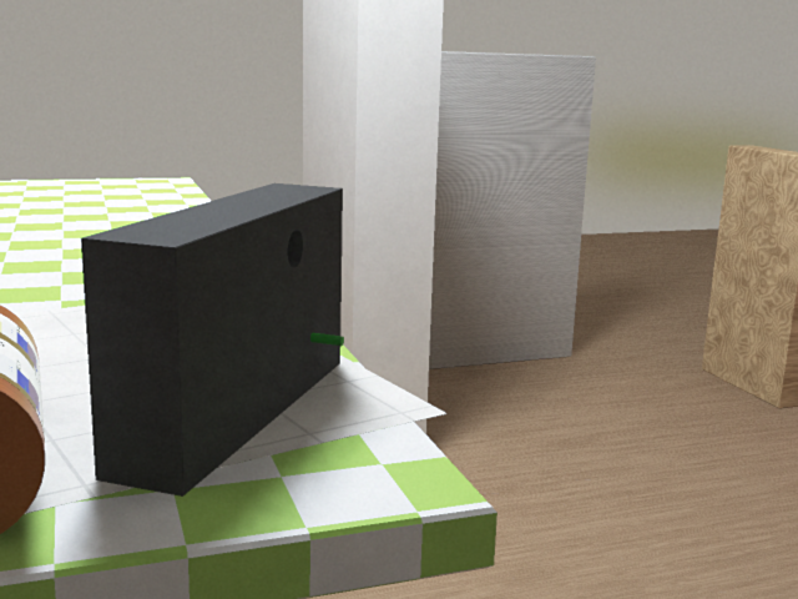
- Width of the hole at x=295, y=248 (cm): 2.0 centimeters
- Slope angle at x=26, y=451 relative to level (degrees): 90°
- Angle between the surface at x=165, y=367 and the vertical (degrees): 0°
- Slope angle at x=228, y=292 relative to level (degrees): 90°
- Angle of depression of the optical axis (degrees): 15°
